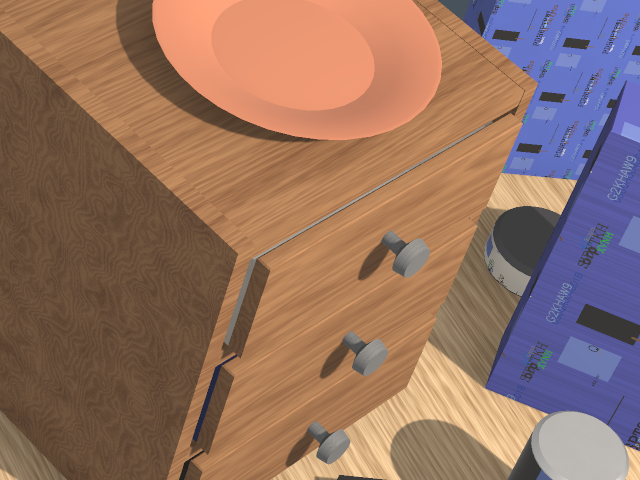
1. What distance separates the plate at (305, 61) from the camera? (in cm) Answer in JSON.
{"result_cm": 127}
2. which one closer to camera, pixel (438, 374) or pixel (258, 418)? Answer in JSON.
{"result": "pixel (258, 418)"}
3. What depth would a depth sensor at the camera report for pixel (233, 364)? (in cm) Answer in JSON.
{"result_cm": 125}
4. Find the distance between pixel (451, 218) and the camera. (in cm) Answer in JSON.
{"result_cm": 134}
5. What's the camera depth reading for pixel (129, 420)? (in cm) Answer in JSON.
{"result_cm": 131}
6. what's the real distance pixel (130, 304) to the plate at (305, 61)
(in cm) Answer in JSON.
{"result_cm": 20}
